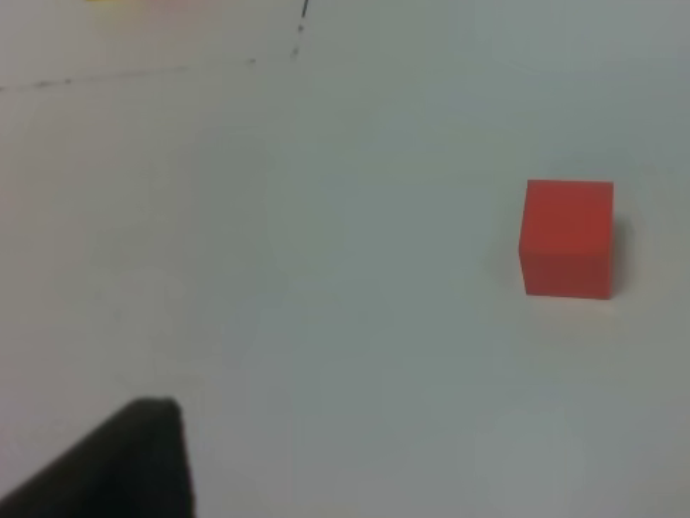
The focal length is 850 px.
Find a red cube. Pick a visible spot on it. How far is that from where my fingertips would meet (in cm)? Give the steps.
Where the fingertips would meet: pixel (478, 435), depth ≈ 12.0 cm
Red cube: pixel (569, 237), depth ≈ 37.1 cm
Forward = object depth - fingertip depth = 37.1 - 12.0 = 25.1 cm
Right of the fingertips ≈ 5.0 cm
Down from the fingertips ≈ -2.2 cm
Total distance = √(forward² + right² + down²) = √(25.1² + 5.0² + (-2.2)²) = 25.7 cm
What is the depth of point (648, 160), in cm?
43.5
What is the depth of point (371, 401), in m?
0.38
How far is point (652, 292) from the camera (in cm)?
38.7
